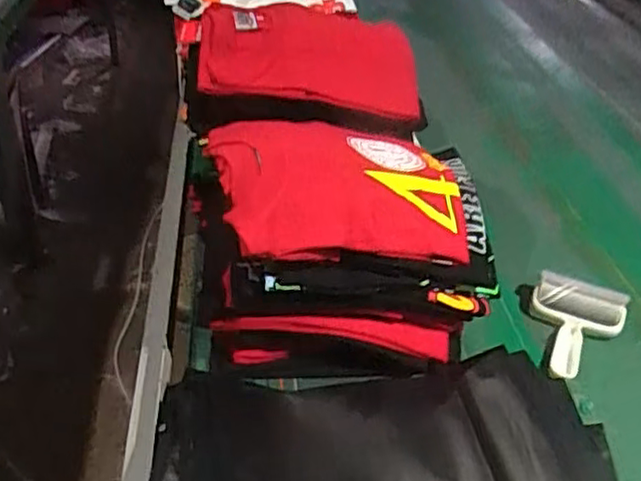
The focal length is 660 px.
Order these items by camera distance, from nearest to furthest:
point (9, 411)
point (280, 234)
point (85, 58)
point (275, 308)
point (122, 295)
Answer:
point (280, 234) → point (275, 308) → point (9, 411) → point (122, 295) → point (85, 58)

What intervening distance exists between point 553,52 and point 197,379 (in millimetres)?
1523

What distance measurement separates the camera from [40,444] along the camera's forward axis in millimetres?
1660

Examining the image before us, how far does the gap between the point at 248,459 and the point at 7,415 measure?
1327mm

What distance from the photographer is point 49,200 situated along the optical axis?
2295 mm

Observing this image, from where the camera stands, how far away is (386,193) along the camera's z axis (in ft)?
2.322

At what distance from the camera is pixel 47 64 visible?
2.647 metres

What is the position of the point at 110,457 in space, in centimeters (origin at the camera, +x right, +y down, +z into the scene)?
(-50.7, 52.5, 160.2)

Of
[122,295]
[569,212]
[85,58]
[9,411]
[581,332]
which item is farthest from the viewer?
[85,58]

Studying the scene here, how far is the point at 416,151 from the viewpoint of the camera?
31.73 inches

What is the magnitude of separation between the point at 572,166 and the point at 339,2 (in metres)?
0.476

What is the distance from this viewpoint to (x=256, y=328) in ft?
2.406

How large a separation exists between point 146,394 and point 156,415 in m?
0.033

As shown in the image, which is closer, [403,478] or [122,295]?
[403,478]

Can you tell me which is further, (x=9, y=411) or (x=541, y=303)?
(x=9, y=411)

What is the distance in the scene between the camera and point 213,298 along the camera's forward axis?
29.37 inches

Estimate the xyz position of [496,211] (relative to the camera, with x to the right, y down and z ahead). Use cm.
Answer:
(27.8, -4.7, 105.1)

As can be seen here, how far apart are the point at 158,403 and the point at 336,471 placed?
20.6cm

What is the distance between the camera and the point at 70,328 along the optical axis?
1929 mm

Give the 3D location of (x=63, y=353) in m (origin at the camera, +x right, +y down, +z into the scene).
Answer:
(-0.726, 0.320, 1.871)

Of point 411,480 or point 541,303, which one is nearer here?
point 411,480

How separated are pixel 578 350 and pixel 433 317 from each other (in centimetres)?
22.7

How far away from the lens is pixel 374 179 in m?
0.706
